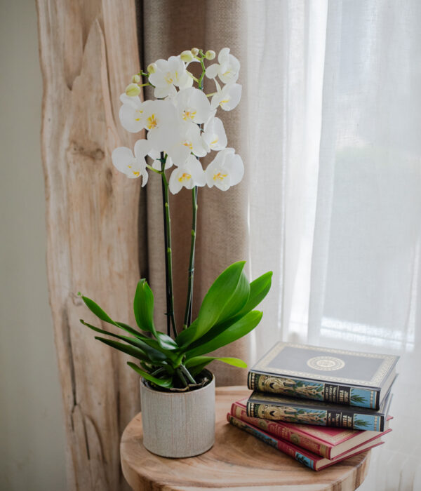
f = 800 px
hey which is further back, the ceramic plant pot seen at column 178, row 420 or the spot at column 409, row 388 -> The spot at column 409, row 388.
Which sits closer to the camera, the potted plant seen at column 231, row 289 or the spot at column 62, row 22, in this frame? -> The potted plant seen at column 231, row 289.
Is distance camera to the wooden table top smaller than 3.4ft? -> Nope.
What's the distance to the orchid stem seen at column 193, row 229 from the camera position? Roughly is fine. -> 4ft.
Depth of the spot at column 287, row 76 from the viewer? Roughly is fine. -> 5ft.
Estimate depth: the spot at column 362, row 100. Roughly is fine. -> 5ft.
